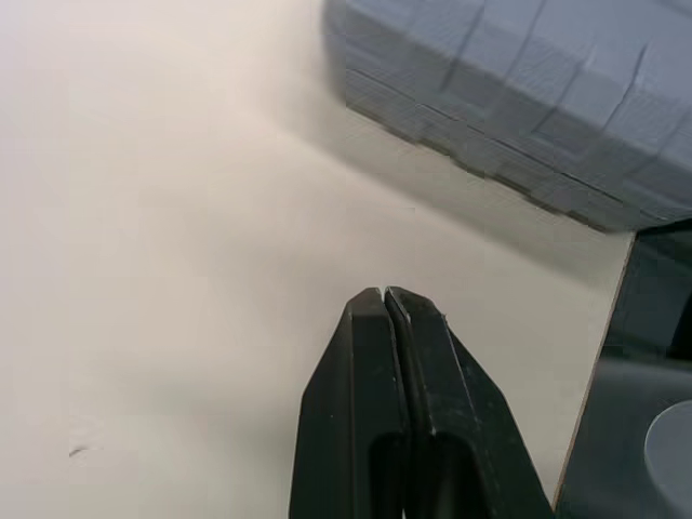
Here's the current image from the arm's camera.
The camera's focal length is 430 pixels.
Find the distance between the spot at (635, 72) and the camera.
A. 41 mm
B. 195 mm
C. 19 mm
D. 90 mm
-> D
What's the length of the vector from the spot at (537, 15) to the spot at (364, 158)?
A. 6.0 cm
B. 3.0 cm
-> A
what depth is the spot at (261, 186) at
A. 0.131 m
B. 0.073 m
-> A
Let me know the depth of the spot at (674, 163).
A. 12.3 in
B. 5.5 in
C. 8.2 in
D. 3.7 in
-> D
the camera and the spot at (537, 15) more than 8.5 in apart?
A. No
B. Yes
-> A
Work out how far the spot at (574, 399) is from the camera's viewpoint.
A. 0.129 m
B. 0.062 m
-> A
